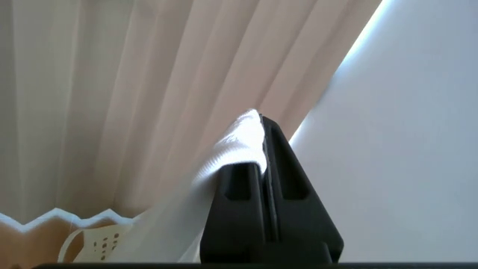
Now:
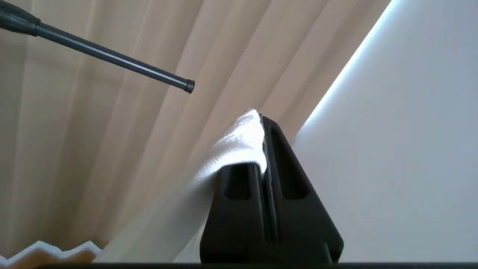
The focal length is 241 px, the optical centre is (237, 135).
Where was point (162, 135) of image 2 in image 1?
[185, 73]
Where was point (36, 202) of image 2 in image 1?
[47, 162]
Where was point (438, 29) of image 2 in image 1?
out of view
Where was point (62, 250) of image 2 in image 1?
[81, 218]
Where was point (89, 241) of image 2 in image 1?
[109, 209]
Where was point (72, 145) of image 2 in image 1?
[82, 87]
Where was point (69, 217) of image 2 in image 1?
[85, 180]
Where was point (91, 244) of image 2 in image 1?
[111, 212]
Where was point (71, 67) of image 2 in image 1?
out of view
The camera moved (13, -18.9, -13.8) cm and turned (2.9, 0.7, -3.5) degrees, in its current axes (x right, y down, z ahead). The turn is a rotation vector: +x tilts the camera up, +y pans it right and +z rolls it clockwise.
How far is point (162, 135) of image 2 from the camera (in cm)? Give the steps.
Same point in image 1: (185, 73)
Lens distortion: small
Without the rotation = (185, 73) rotated by (-2.9, -0.7, 3.5) degrees = (186, 83)
Disparity in y = 83 - 135 = -52 px
Pixels from centre = 83 - 135 = -52 px
Depth = (focal length · move down - pixels from centre · move ahead) / disparity = (241 · (-18.9) - (-52) · (-13.8)) / (-52) = (-4554.9 - 717.6) / (-52) = -5272.5 / (-52) = 101.4 cm
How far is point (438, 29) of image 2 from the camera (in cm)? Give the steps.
Same point in image 1: out of view, so can't triangulate
Depth ≈ 74.4 cm
